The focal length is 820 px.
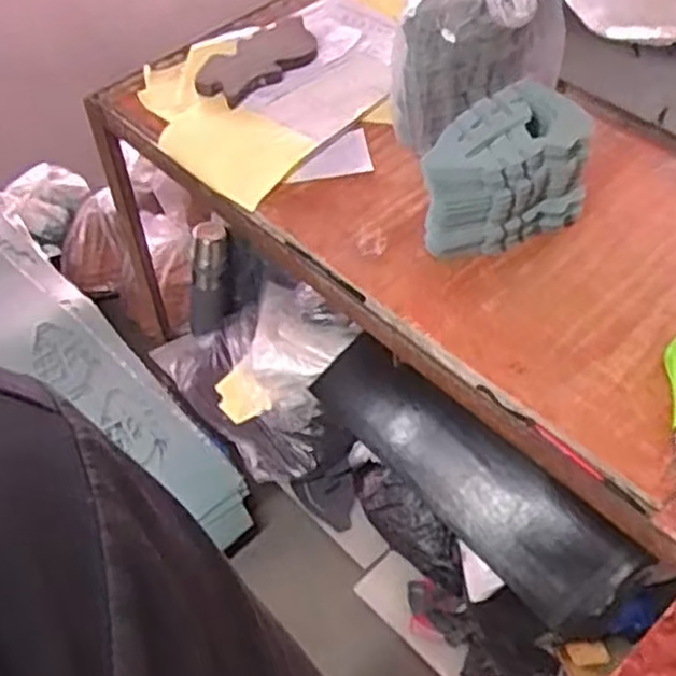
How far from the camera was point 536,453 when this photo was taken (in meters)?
0.836

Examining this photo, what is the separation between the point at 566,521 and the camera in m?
1.218

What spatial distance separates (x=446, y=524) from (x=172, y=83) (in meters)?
0.782

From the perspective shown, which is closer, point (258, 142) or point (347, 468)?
point (258, 142)

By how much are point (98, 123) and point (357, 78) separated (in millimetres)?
384

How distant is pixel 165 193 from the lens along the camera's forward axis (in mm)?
1797

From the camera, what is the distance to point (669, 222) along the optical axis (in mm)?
998

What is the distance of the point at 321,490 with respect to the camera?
4.532 ft

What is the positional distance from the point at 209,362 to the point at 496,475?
561 mm

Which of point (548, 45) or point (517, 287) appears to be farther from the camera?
point (548, 45)

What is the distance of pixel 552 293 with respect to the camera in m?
0.940

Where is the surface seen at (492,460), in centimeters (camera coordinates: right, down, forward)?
(23.5, 18.6, 126.3)

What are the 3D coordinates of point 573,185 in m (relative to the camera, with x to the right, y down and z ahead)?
(0.271, -0.176, 0.950)

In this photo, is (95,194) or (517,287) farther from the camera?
(95,194)

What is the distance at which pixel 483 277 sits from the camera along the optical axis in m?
0.962

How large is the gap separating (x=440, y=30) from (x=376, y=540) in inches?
31.13

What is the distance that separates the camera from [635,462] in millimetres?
810

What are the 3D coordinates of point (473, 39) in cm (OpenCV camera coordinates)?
(16.0, -35.5, 96.8)

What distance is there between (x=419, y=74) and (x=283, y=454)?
2.227 ft

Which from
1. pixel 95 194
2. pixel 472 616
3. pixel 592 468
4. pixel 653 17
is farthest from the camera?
pixel 95 194

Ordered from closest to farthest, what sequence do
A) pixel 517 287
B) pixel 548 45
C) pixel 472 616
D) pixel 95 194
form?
pixel 517 287, pixel 548 45, pixel 472 616, pixel 95 194

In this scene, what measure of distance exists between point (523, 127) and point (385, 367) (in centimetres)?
52.9

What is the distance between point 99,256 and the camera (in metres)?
1.833
